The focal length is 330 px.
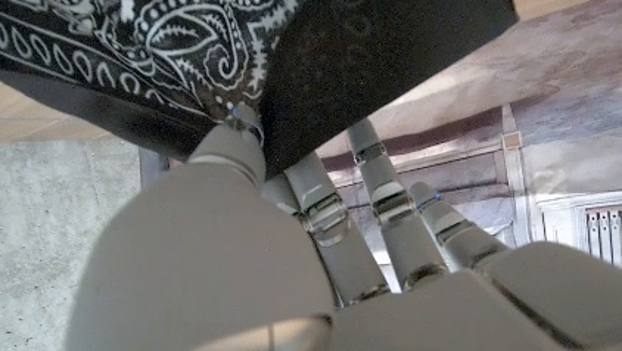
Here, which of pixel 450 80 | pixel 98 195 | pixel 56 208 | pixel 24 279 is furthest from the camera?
pixel 98 195

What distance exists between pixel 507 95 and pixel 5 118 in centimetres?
84.7

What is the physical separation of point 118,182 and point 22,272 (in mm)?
305

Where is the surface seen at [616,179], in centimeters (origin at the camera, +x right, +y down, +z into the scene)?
(47.0, 0.7, 49.6)

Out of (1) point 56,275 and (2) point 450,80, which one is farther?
(1) point 56,275

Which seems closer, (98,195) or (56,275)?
(56,275)

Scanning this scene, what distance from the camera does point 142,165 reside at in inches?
40.45

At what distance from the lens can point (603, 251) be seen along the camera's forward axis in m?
0.513

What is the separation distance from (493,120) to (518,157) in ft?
0.239

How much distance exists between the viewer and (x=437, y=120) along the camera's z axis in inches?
25.19

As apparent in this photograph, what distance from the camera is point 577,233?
0.527 metres

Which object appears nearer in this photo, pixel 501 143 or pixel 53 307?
pixel 501 143

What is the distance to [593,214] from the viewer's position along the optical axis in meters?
0.513

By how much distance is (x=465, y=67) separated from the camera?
61.7 centimetres

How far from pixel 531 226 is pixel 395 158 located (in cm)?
26.6

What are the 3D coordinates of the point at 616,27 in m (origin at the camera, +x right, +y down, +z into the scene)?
(0.459, -0.201, 0.510)

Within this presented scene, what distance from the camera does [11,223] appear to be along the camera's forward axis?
28.84 inches

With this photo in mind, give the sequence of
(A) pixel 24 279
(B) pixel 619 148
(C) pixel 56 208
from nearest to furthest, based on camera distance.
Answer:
1. (B) pixel 619 148
2. (A) pixel 24 279
3. (C) pixel 56 208

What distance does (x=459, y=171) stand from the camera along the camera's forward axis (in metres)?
0.608

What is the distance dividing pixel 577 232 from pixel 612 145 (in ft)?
0.434

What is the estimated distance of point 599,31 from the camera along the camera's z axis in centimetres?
51.9

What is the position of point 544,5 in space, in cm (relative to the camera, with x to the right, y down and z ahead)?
(34.5, -22.7, 50.8)

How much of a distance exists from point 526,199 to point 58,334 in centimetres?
105.3
